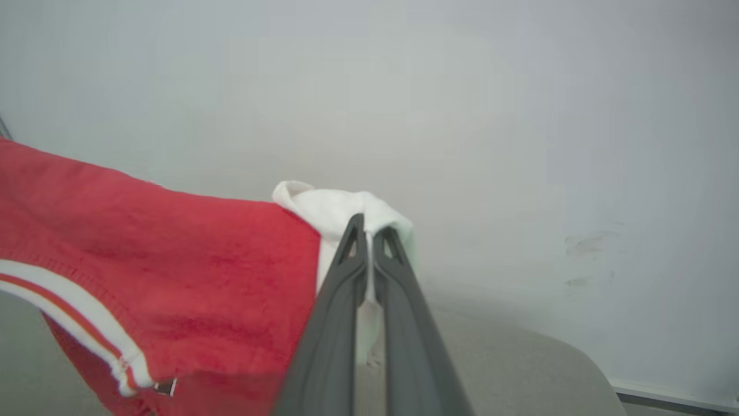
- what is distance of pixel (149, 110) to the camera
Give it in centimeters.
- 59.3 cm.
- depth of pixel (528, 221)
Give it in centimeters.
- 51.3 cm.
- At what distance from the camera does pixel (343, 115) appear (centimeters)?
- 50.2 cm.
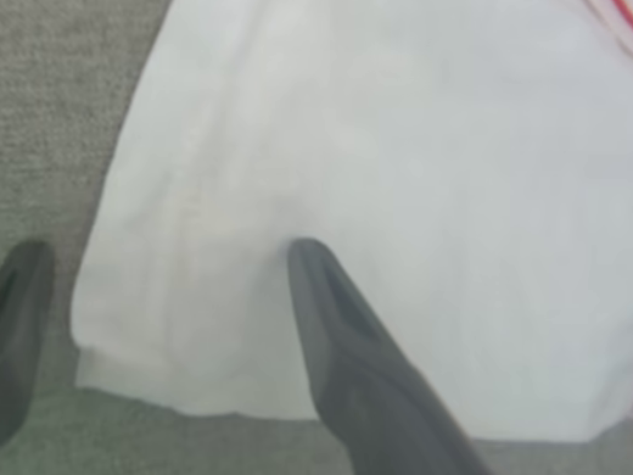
- what is distance of pixel (503, 161) to the camera
Give it in centimeters.
- 13.6 cm.
- depth of pixel (334, 459)
Give it in centimeters.
- 12.8 cm.
- At what distance from the camera does pixel (373, 88) appear (centimeters)?
- 11.9 cm.
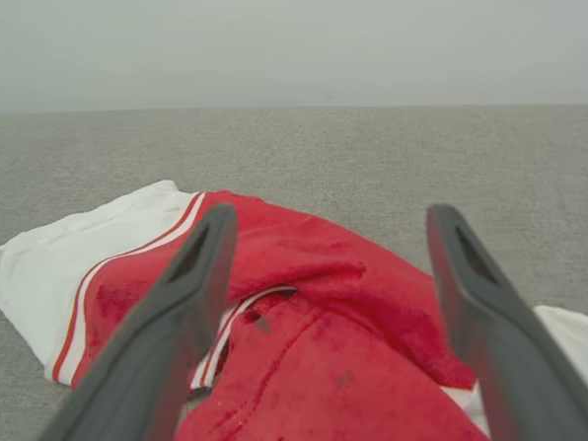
- what is distance of pixel (86, 130) to the camera
Give it in centimeters.
- 50.7 cm.
- depth of pixel (534, 63)
Give it in centimeters.
- 56.8 cm.
- At what distance from the camera does pixel (465, 25) appear (centimeters)?
- 56.0 cm.
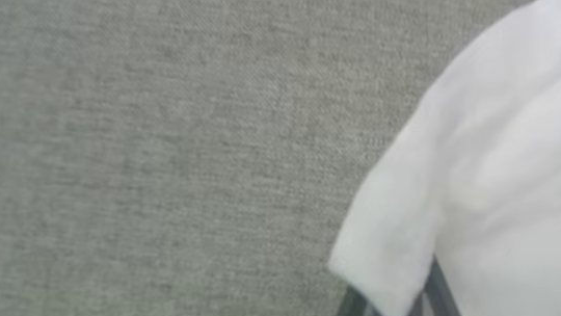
- what is distance of pixel (385, 64) to the camera
Give it in centimeters.
- 13.9 cm.
- depth of pixel (495, 150)
Give it in centimeters.
- 11.5 cm.
- At what distance from the camera does pixel (153, 32) appear (centimeters)?
- 15.2 cm.
